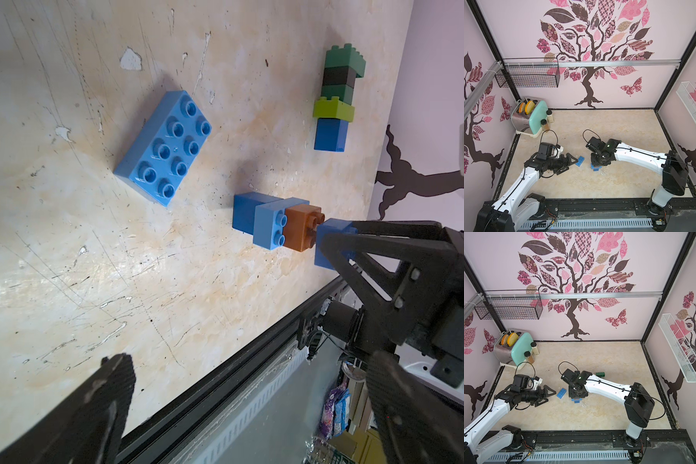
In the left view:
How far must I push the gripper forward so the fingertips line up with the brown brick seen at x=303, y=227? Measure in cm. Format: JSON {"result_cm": 12.1}
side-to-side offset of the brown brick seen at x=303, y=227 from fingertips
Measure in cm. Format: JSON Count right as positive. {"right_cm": 4.5}
